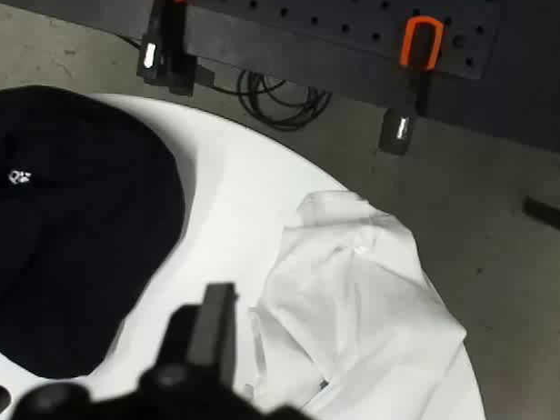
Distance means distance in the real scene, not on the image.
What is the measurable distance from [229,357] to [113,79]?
1.523 meters

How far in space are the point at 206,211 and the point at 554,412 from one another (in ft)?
3.608

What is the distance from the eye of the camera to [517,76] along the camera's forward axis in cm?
52.3

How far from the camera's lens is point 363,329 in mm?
630

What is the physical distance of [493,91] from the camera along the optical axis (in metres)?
0.529

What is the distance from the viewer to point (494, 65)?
1.722ft

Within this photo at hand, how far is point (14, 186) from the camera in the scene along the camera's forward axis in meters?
0.662

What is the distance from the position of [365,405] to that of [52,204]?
358 mm

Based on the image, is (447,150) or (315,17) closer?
(315,17)

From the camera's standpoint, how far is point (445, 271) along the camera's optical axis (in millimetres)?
1431

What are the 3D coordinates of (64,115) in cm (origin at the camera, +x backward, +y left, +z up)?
(-66.2, 21.2, 9.3)

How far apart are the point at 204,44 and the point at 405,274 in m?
0.296

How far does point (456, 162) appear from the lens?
4.594ft

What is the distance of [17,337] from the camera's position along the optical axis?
0.685m

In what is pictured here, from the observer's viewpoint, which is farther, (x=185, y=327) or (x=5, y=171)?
(x=5, y=171)

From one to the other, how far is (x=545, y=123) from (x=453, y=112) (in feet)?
0.237

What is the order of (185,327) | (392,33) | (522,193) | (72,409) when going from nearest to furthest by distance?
(72,409) → (185,327) → (392,33) → (522,193)

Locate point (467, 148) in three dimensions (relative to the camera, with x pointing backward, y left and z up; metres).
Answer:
(-1.396, -0.393, 0.128)

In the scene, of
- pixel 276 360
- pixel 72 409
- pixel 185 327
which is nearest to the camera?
pixel 72 409

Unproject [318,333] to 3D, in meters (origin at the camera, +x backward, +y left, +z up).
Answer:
(-0.638, -0.037, -0.119)

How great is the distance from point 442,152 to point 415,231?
0.580ft

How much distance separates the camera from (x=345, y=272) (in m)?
0.662

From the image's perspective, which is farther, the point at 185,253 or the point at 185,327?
the point at 185,253
